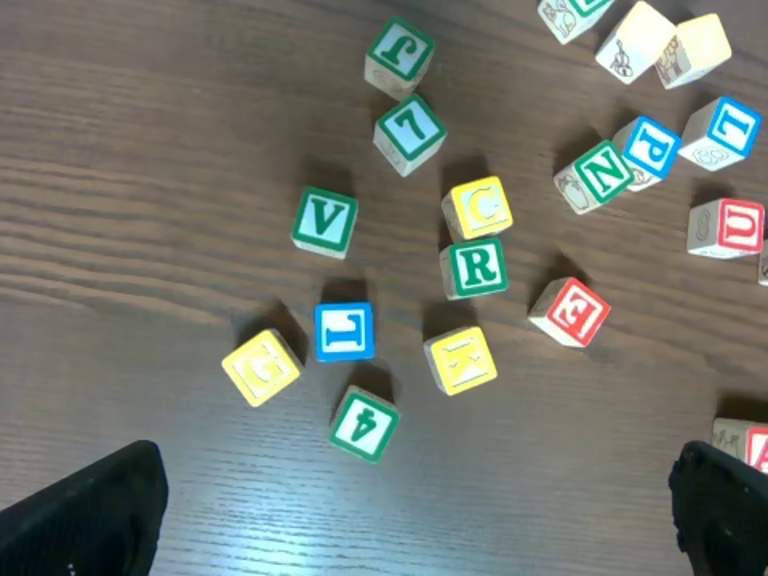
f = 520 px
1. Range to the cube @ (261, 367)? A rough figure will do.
0.27 m
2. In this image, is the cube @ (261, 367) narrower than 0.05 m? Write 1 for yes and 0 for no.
1
